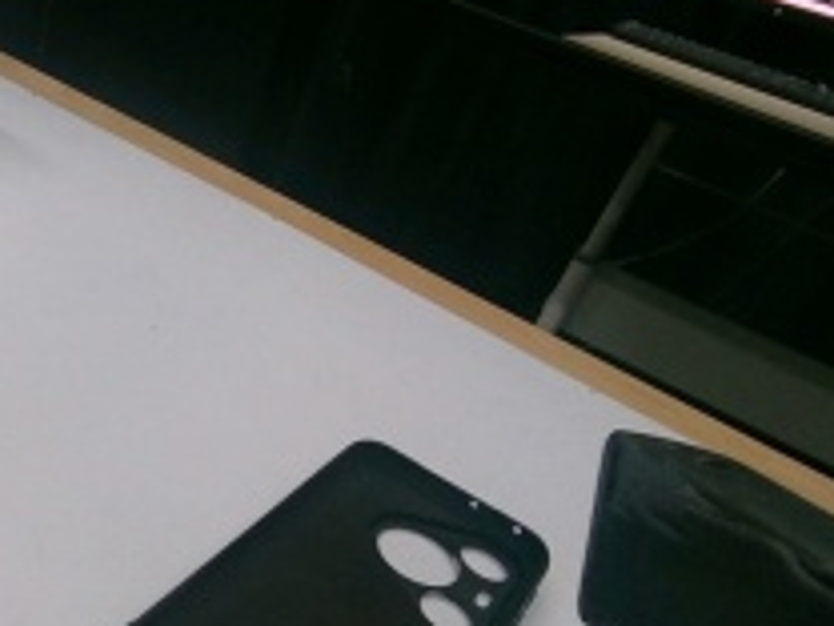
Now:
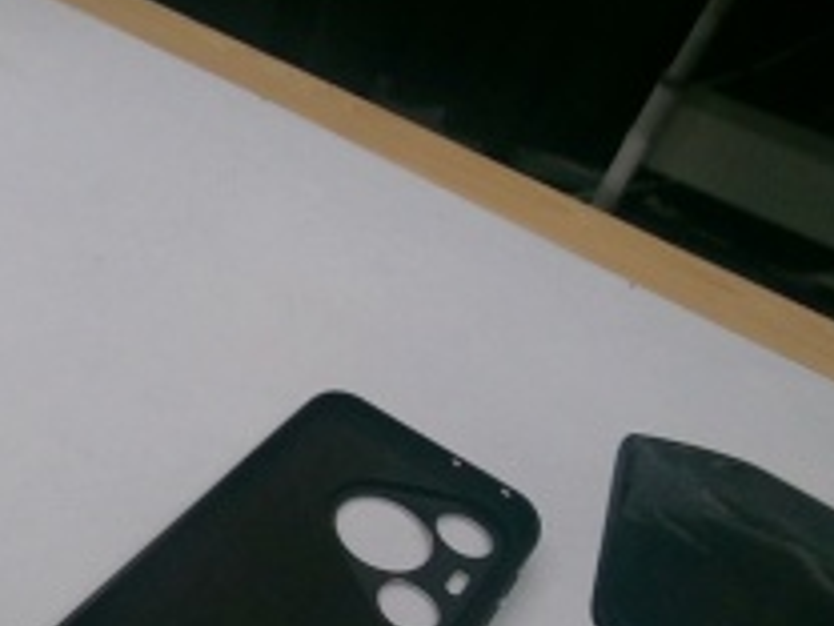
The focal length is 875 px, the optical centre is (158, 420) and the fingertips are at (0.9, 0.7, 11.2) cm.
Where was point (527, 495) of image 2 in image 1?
[535, 531]
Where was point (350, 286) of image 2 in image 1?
[366, 365]
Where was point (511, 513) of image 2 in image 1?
[522, 547]
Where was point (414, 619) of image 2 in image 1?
[452, 624]
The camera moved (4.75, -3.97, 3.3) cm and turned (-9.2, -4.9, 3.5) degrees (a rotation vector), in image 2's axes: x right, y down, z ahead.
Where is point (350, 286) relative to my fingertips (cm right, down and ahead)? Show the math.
In image 1: (366, 365)
Lens distortion: small
Corrected for the turn = (366, 365) rotated by (9.2, 4.9, -3.5) degrees = (445, 202)
Parallax in x = 445 − 350 = 95 px
Pixels from centre = 445 − 158 = 287 px
Depth = (focal length × move right − pixels from centre × move ahead) / parallax = (875 × 4.75 − 287 × 3.3) / 95 = (4156.25 − 947.1) / 95 = 3209.15 / 95 = 33.8 cm
Right of the camera = (x − centre x) × depth / focal length = (350 − 158) × 33.8 / 875 = 7.4 cm
Down from the camera = (y − centre y) × depth / focal length = (286 − 420) × 33.8 / 875 = -5.2 cm
From the fingertips = (right, down, depth) − fingertips = (7.4, -5.2, 33.8) − (0.9, 0.7, 11.2) = (6.5, -5.9, 22.6) cm
Is that point where the fingertips would close? no
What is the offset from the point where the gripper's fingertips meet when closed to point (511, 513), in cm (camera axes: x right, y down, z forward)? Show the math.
In image 1: (522, 547)
Lens distortion: small
Corrected for the turn = (522, 547) rotated by (9.2, 4.9, -3.5) degrees = (613, 382)
Parallax in y = 382 − 513 = -131 px
Pixels from centre = 382 − 420 = -38 px
Depth = (focal length × move down − pixels from centre × move ahead) / parallax = (875 × (-3.97) − (-38) × 3.3) / (-131) = (-3473.75 − (-125.4)) / (-131) = -3348.35 / (-131) = 25.6 cm
Right of the camera = (x − centre x) × depth / focal length = (511 − 158) × 25.6 / 875 = 10.3 cm
Down from the camera = (y − centre y) × depth / focal length = (513 − 420) × 25.6 / 875 = 2.7 cm
From the fingertips = (right, down, depth) − fingertips = (10.3, 2.7, 25.6) − (0.9, 0.7, 11.2) = (9.4, 2.0, 14.4) cm
Is that point where the fingertips would close? no
